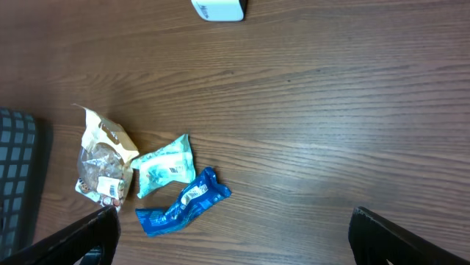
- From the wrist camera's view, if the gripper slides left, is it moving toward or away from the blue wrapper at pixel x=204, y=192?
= toward
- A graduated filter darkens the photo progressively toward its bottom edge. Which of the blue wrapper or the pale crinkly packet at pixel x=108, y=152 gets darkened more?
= the blue wrapper
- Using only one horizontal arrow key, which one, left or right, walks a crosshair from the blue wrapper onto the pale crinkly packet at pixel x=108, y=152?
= left
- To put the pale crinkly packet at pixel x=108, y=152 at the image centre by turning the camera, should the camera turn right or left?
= left
